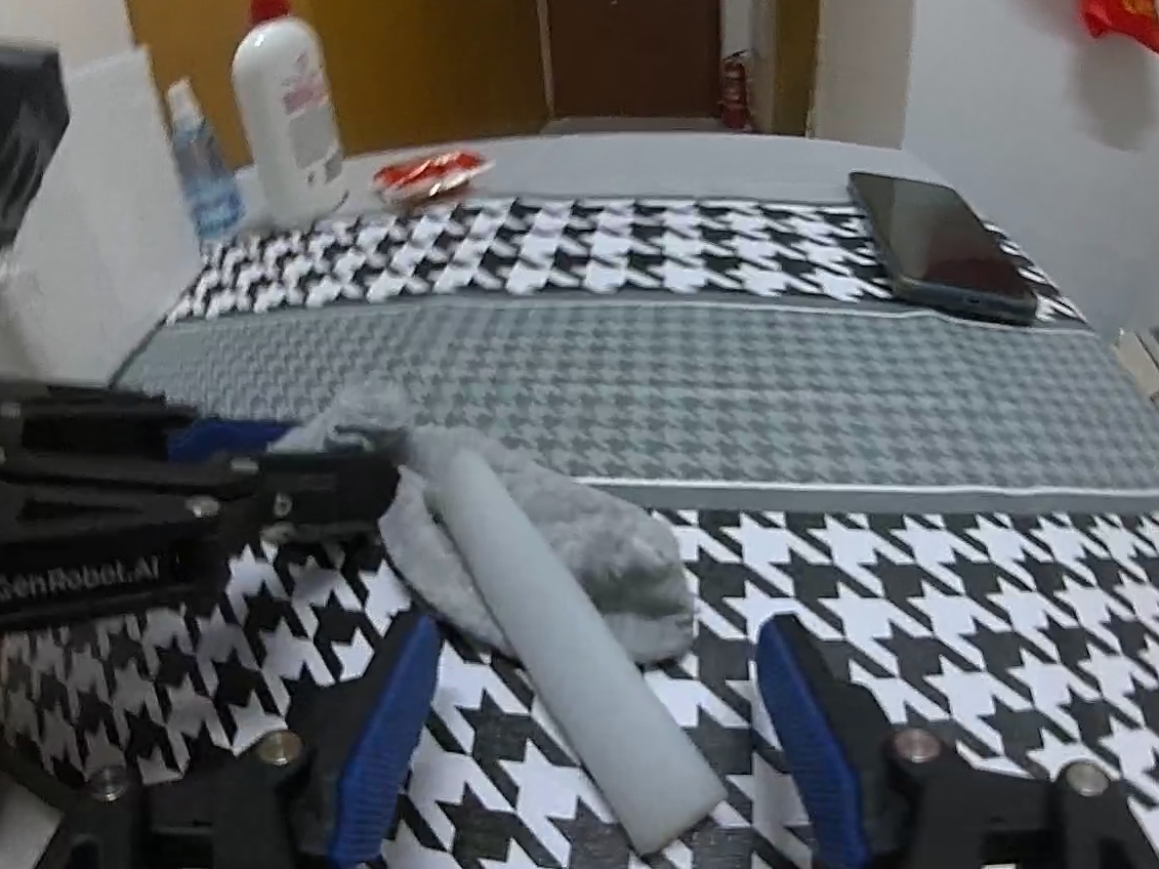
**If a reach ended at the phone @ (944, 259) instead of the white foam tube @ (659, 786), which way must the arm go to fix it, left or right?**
left

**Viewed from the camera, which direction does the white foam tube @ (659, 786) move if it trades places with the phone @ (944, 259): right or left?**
right

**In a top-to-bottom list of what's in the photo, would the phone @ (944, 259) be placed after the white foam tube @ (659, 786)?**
no

